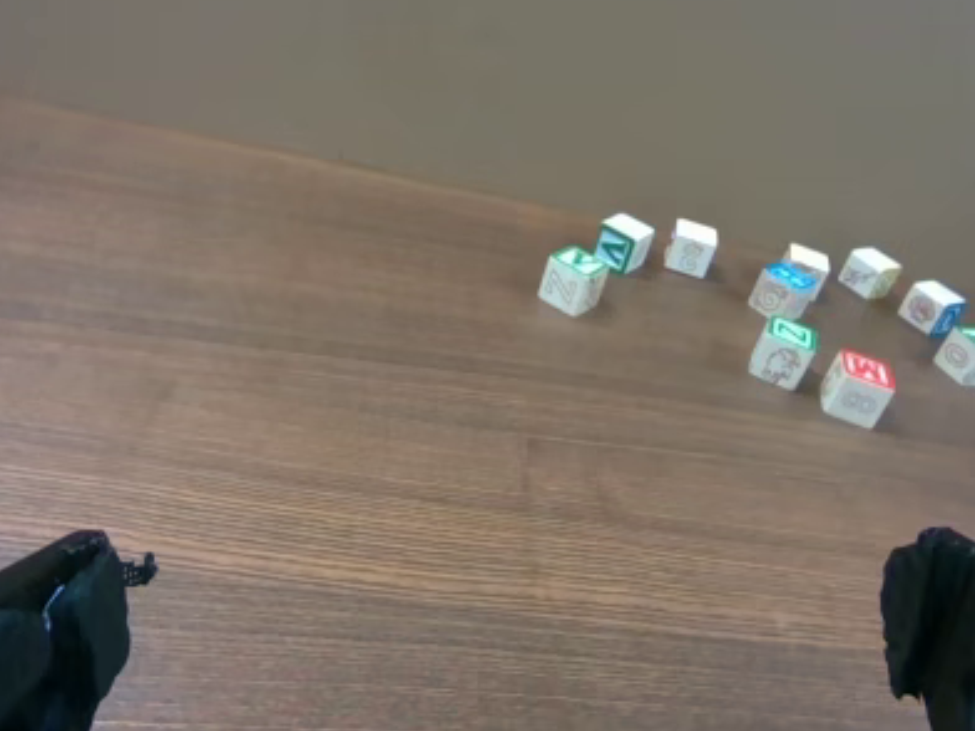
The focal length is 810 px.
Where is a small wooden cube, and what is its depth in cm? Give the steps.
Location: (784, 349)
Opposite edges: (768, 382), (797, 324)
Apparent size = √((797 - 768)² + (382 - 324)²) = 65 px
Real size ≈ 4.0 cm
Distance = focal length · real size / apparent size = 810 · 4.0 / 65 = 49.8 cm
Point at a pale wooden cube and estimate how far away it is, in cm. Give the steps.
Location: (856, 384)
Opposite edges: (824, 377), (889, 400)
Apparent size = √((889 - 824)² + (400 - 377)²) = 69 px
Real size ≈ 3.9 cm
Distance = focal length · real size / apparent size = 810 · 3.9 / 69 = 45.8 cm
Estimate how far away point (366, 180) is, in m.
0.600
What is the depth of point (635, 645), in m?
0.305
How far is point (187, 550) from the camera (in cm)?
29.2
